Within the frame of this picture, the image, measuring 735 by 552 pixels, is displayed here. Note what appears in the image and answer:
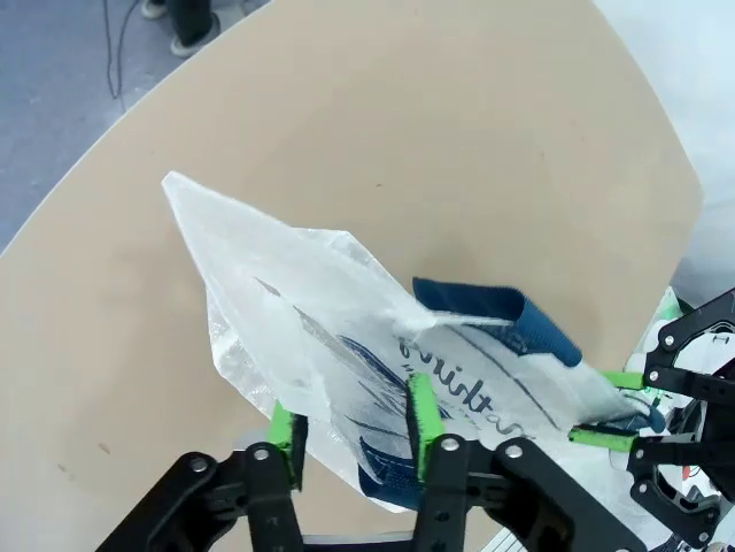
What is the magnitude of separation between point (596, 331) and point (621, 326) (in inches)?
2.08

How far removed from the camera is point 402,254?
1.237 ft

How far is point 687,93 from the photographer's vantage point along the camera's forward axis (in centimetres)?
82.0

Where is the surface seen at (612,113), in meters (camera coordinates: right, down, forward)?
(0.328, -0.225, 0.457)

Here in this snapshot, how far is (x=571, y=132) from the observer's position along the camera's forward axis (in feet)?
1.420

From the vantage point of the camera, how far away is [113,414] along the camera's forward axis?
307 millimetres

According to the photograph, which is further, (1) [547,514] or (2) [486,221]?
(2) [486,221]

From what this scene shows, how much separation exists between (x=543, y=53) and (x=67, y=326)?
0.579 meters

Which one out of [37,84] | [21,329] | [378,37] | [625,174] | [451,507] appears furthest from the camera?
[37,84]

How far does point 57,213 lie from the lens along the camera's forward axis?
0.935 ft

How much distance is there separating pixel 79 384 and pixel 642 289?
663mm

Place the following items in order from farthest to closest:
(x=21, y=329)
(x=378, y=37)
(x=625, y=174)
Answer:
(x=625, y=174)
(x=378, y=37)
(x=21, y=329)

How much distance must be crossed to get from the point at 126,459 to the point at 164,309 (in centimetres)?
14.7

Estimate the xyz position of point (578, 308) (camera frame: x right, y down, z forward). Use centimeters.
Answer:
(24.8, 3.1, 44.6)

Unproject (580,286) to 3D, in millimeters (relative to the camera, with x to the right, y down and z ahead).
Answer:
(251, 6, 446)

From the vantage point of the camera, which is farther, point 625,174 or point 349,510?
point 625,174

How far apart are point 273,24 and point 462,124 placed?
207 millimetres

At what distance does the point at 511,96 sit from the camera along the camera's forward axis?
405 mm

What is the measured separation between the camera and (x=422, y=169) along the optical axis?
37.8 cm

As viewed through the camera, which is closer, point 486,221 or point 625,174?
point 486,221

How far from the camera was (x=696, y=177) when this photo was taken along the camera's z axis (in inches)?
20.93

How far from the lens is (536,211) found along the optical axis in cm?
42.1

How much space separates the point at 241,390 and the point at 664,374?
12.31 inches
